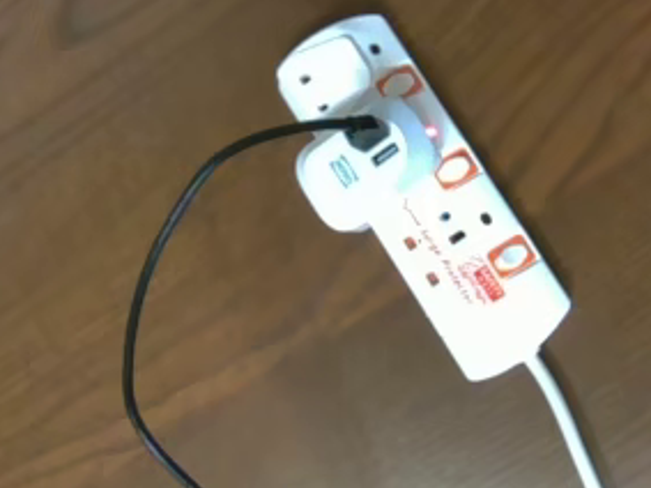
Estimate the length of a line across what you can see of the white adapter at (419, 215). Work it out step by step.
Real span ≈ 20.5 cm
Opposite edges: (303, 44), (518, 362)
Apparent span = sqrt((518 - 303)^2 + (362 - 44)^2) = 384 px
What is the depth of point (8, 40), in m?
0.493
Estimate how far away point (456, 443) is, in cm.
41.6
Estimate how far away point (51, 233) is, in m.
0.490
